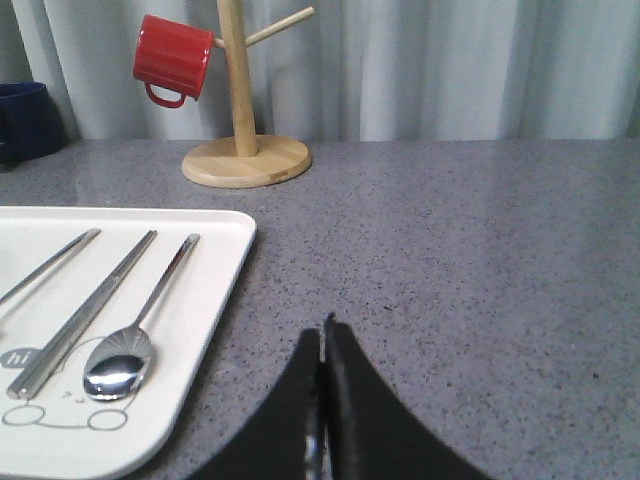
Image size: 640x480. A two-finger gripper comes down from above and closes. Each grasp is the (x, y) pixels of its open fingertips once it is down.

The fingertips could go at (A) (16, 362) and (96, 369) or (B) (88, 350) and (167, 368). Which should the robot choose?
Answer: B

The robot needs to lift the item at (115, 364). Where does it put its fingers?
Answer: [[86, 354], [166, 362]]

